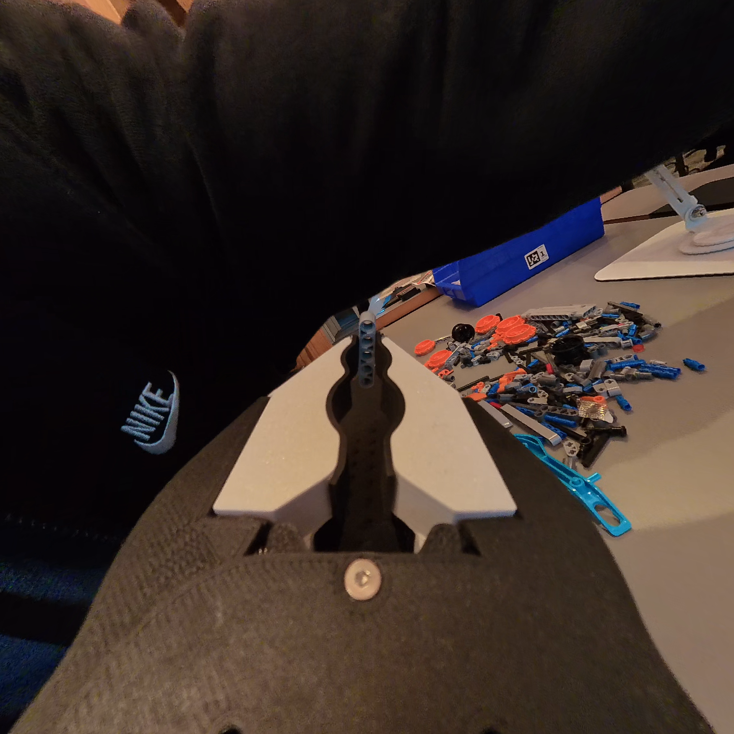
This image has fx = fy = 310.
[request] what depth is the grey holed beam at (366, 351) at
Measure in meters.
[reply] around 0.140 meters
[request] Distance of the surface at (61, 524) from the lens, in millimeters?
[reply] around 156 millimeters
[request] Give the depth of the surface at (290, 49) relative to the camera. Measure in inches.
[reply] around 4.6 inches
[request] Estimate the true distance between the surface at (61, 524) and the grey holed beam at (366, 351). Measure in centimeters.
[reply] around 17.8 centimeters
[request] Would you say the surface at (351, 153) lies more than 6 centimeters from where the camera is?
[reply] yes
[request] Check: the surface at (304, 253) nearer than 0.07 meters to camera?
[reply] no
